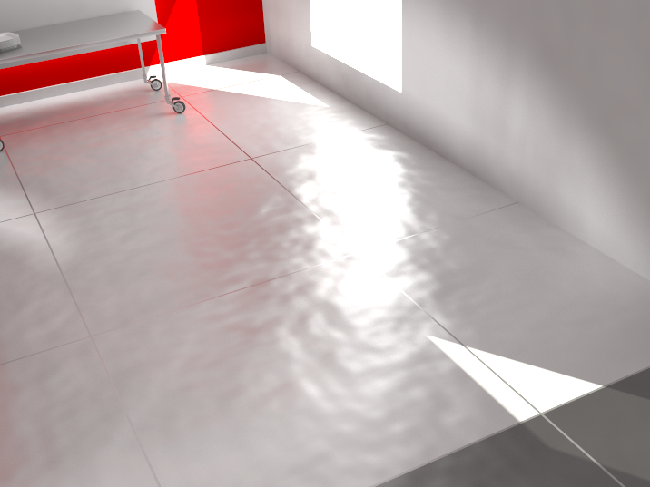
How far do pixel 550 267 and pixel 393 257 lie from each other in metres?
0.82

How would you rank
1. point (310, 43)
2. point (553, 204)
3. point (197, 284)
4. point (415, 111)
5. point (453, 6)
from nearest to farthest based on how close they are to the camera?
point (197, 284) < point (553, 204) < point (453, 6) < point (415, 111) < point (310, 43)

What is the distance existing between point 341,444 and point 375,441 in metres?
0.13

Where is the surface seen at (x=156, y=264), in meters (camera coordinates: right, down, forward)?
(-0.94, 0.12, 4.45)

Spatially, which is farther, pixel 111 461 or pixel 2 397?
pixel 2 397

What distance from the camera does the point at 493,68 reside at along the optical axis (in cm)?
475

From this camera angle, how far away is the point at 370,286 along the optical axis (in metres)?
4.17

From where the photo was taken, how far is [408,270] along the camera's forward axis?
14.0 feet

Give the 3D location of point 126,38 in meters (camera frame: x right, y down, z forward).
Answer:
(-1.48, -1.53, 6.00)

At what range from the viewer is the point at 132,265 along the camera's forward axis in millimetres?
4450

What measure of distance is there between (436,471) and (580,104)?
7.04 ft

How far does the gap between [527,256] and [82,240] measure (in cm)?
255

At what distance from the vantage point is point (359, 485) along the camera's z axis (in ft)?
9.85

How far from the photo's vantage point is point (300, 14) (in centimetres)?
685

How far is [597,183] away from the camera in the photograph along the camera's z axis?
424 cm

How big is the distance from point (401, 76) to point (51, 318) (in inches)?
117

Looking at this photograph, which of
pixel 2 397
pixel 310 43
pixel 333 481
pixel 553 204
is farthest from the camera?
pixel 310 43

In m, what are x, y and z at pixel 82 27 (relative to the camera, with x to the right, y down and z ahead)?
(-1.90, -1.69, 6.26)

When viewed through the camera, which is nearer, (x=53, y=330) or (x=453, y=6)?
(x=53, y=330)

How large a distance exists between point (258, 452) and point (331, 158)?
2.80 metres

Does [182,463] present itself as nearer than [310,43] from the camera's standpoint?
Yes

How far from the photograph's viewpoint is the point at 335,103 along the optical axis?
6.46 meters

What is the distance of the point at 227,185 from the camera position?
527cm
